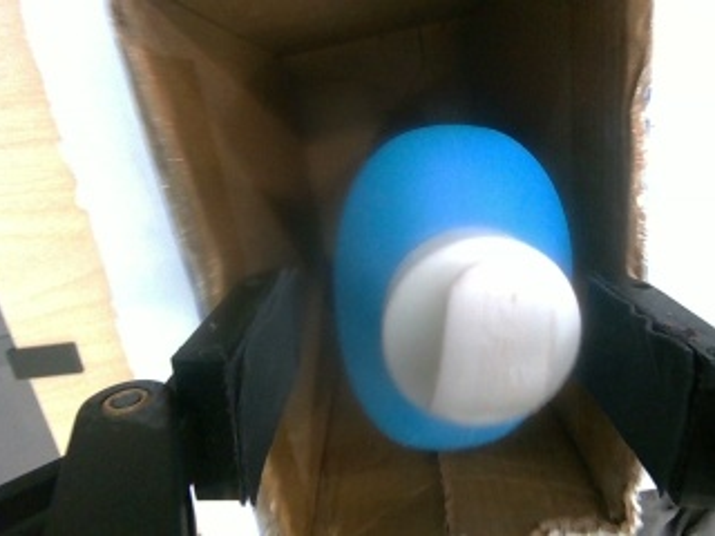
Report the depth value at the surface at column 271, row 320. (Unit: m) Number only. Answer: 0.086
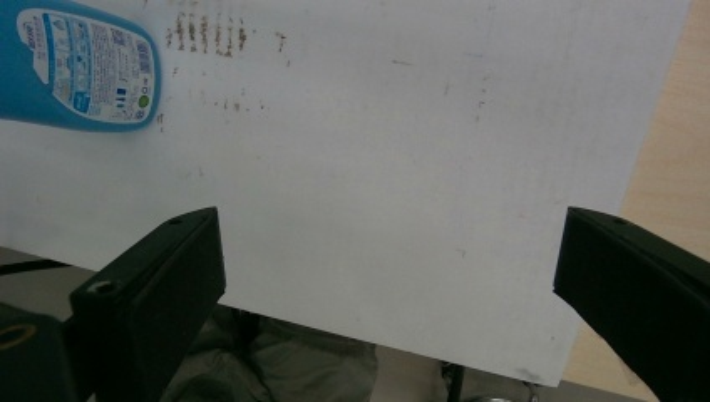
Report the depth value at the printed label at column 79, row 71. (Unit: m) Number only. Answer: 0.239
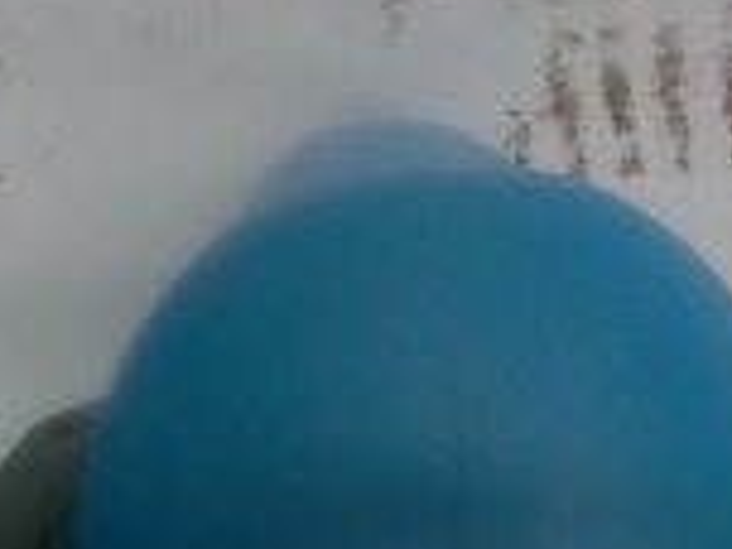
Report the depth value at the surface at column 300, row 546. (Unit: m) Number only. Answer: 0.074
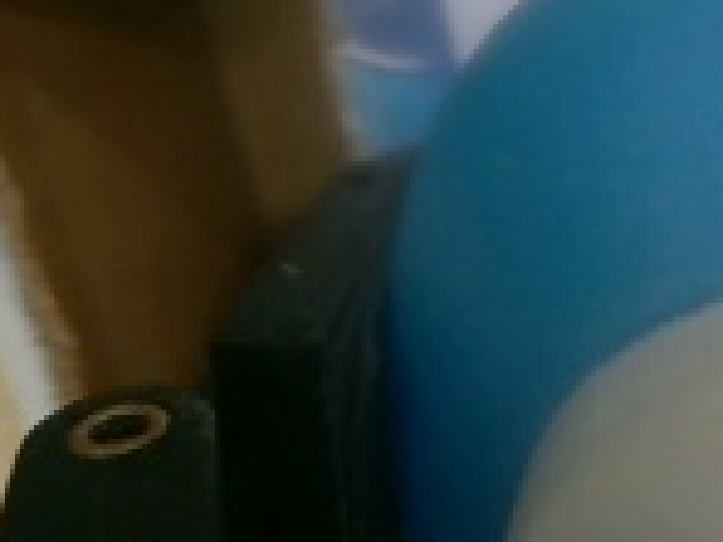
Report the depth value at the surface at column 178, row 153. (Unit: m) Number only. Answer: 0.393
